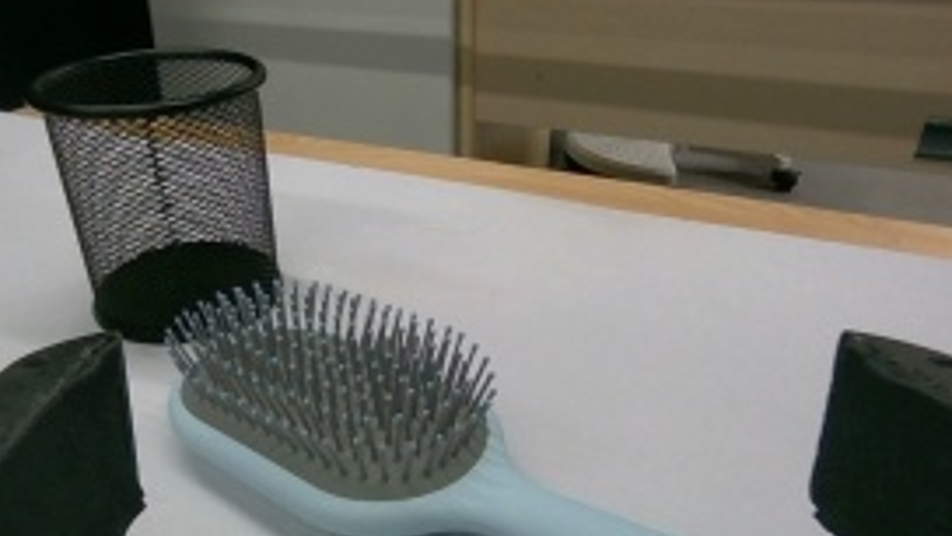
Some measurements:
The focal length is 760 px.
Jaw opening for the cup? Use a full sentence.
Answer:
The cup measures 7.8 centimeters across.
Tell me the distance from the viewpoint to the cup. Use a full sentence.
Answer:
Measured from the camera, the cup is 26.0 centimeters away.
